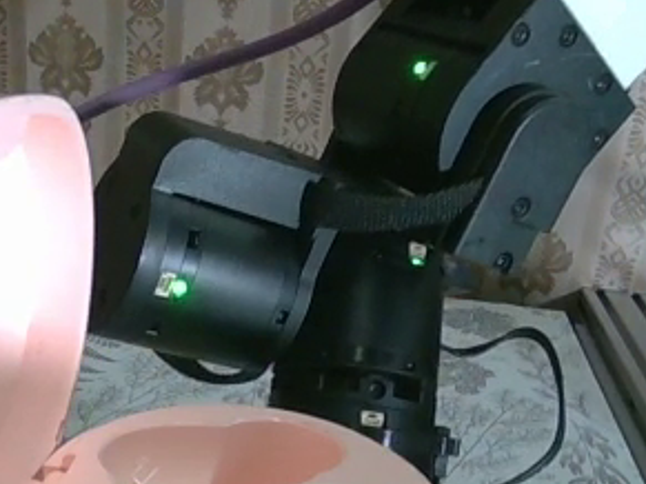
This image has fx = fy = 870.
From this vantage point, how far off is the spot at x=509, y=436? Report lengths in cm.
The spot at x=509, y=436 sits about 53.4 cm away.

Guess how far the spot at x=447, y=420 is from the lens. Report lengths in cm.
The depth is 54.5 cm.

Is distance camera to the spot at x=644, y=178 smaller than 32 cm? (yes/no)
no

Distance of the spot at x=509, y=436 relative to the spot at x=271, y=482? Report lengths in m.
It's about 0.476 m.

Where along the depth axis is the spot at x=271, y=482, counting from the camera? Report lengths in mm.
Looks like 82 mm.

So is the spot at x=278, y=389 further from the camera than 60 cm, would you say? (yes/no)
no

